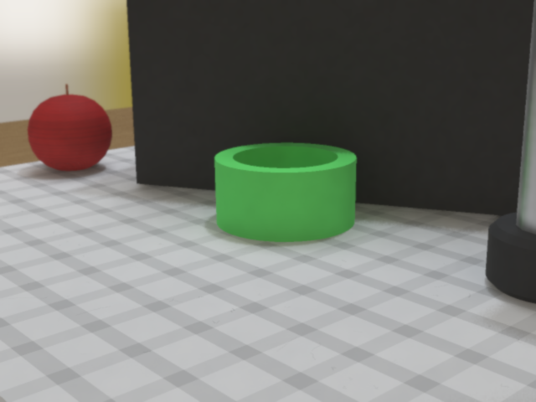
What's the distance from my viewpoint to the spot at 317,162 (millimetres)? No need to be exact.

about 579 mm

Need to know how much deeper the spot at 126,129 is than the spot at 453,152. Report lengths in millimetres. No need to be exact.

about 4228 mm

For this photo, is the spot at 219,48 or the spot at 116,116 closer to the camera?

the spot at 219,48

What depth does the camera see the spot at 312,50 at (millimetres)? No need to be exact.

about 578 mm

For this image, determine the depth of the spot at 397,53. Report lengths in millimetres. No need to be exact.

about 557 mm

